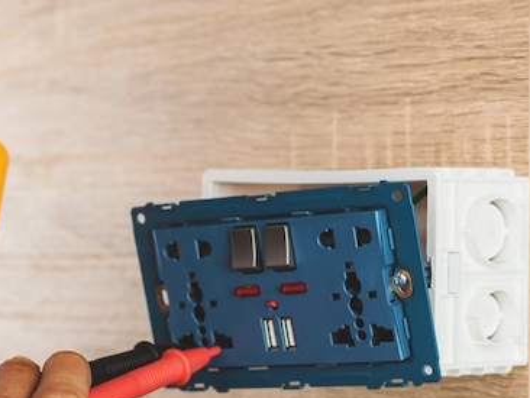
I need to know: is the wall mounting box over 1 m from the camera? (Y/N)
N
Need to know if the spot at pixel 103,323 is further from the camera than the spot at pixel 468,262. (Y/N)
Y
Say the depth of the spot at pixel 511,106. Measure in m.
0.627 m
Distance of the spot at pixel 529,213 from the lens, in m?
0.632 m
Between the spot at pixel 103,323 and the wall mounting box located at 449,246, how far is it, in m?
0.218 m
